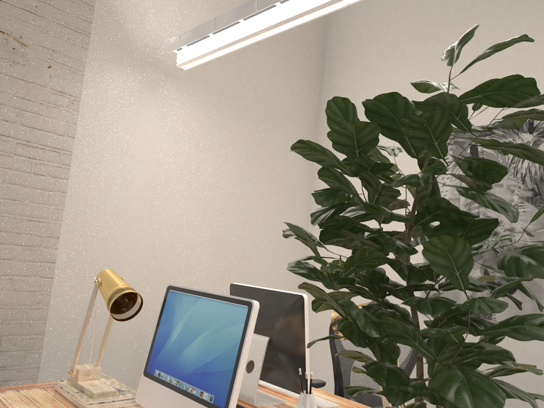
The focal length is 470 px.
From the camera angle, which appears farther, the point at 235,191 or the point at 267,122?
the point at 267,122

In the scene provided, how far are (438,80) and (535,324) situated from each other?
9.81 feet

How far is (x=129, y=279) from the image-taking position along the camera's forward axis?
2.82m

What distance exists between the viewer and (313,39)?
3997 mm

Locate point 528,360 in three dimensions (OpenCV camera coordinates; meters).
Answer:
(1.42, 0.83, 2.61)

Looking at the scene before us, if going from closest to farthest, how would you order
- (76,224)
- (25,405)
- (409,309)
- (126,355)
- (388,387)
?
(388,387) < (25,405) < (76,224) < (126,355) < (409,309)

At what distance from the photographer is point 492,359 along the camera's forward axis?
0.68 meters

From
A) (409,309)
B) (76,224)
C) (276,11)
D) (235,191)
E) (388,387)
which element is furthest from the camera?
(235,191)

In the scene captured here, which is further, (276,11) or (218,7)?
(218,7)

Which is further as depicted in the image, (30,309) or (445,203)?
(30,309)

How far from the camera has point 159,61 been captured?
2.97 m

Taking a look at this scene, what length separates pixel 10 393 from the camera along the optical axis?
70.8 inches

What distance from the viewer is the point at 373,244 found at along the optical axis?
2.73 feet

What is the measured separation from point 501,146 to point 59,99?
241 cm

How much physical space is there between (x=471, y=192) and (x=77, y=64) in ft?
8.13

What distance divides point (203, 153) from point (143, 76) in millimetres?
620

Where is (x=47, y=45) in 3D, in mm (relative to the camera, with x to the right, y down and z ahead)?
(-1194, -877, 2500)

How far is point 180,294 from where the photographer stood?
5.41 ft

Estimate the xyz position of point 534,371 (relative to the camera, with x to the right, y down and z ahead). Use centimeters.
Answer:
(41, 25, 74)

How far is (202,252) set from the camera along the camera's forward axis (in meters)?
3.19

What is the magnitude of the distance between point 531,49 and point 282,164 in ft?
6.00

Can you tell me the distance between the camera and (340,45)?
13.0 feet

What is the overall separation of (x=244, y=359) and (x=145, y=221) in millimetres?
1730
